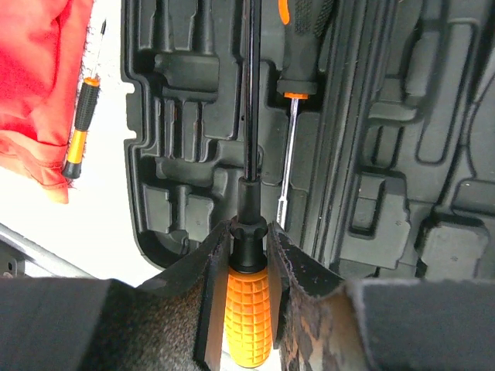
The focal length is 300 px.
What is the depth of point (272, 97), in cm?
19.2
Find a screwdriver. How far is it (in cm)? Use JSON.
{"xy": [90, 89], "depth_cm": 24.6}
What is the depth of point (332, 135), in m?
0.179
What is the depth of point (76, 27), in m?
0.232
